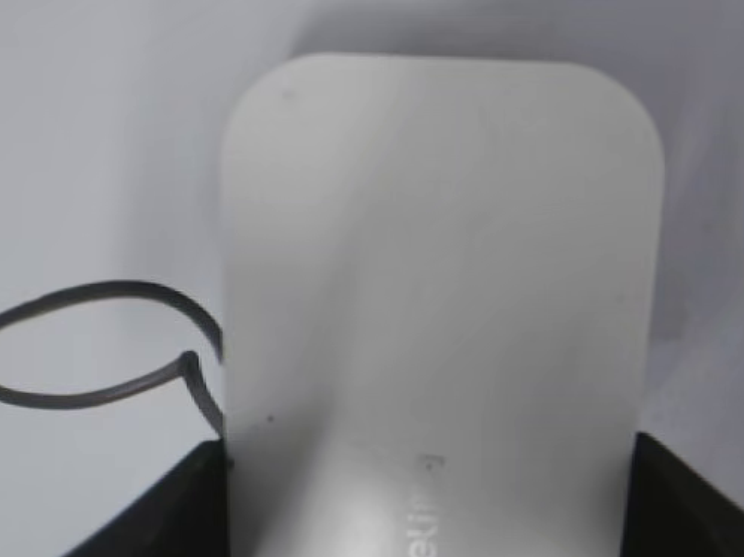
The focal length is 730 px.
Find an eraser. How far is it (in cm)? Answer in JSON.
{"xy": [441, 297], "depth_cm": 10.8}
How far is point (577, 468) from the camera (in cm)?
11.3
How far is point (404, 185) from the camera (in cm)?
10.5
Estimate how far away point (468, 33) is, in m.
0.133
